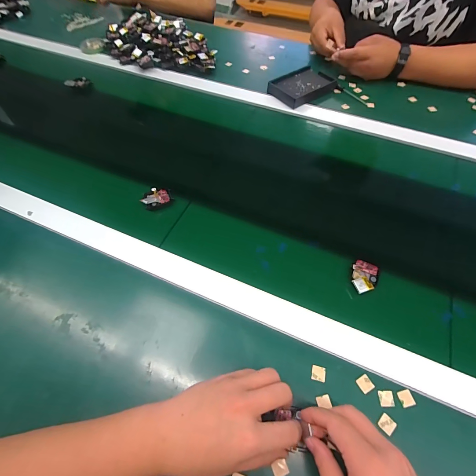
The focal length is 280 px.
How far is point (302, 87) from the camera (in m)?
0.627
